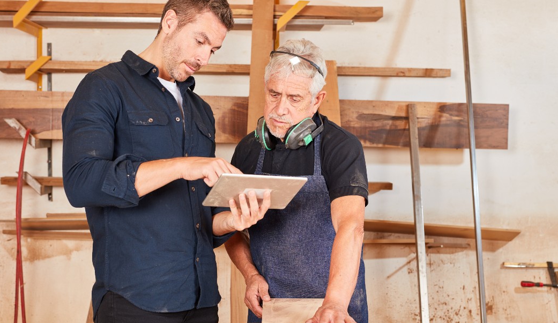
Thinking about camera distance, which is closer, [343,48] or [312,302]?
[312,302]

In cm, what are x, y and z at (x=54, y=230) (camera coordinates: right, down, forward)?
(-142, 44, 354)

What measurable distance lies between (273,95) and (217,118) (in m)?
1.36

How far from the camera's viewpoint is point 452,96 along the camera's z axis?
369cm

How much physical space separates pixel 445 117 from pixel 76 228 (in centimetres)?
243

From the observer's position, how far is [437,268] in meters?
3.63

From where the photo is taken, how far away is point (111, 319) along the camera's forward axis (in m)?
1.61

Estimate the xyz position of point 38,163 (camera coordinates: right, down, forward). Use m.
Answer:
(-1.53, 0.01, 3.55)

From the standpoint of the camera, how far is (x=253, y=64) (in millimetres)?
3142

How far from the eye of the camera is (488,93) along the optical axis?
3.70 meters

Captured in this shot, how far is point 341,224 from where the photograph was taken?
68.5 inches

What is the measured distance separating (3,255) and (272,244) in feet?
7.70

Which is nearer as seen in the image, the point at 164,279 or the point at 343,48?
the point at 164,279

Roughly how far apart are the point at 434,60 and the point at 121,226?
2.70 meters

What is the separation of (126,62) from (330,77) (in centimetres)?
170

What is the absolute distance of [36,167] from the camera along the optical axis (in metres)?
3.55

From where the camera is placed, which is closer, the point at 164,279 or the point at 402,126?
the point at 164,279

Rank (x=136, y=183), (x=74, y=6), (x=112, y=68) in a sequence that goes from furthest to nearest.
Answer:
(x=74, y=6) > (x=112, y=68) > (x=136, y=183)

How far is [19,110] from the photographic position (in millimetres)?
3282

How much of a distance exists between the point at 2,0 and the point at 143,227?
2.32 meters

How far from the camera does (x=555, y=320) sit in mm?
3602

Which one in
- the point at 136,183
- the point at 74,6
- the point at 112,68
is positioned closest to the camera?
the point at 136,183

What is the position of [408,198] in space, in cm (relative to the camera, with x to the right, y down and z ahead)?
(87, 25, 367)
